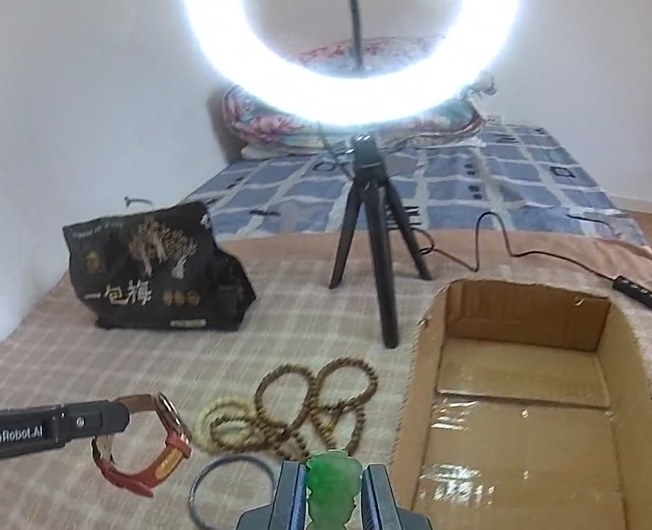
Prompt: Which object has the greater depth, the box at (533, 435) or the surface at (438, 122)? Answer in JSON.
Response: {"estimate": "surface at (438, 122)"}

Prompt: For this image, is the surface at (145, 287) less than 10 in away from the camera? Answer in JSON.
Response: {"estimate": false}

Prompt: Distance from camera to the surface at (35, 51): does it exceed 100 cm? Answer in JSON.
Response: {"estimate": false}

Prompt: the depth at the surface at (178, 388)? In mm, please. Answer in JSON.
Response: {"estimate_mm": 397}

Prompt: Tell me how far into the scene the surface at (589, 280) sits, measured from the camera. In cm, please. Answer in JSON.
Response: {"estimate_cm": 46.5}

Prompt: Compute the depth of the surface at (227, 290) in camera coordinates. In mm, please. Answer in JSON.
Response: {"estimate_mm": 465}

